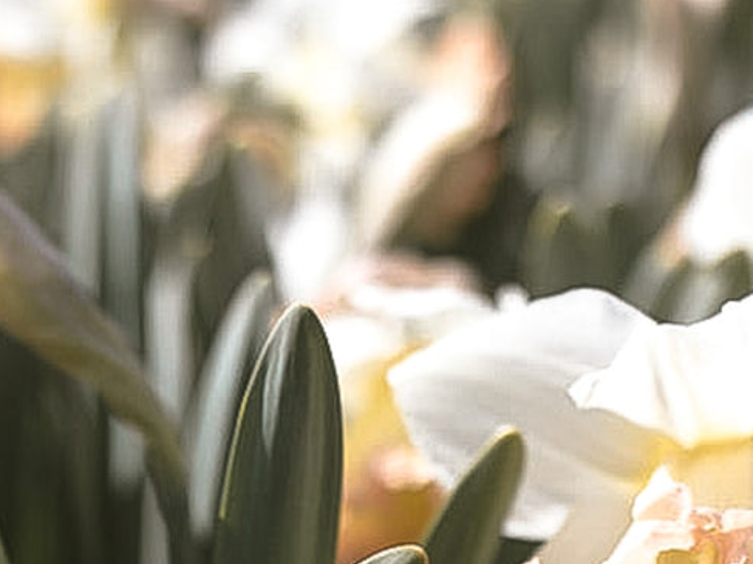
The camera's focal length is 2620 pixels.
Q: I'm wondering whether the white petal located at (526,402) is less wide than 0.62 inches. Return a boolean.
A: False
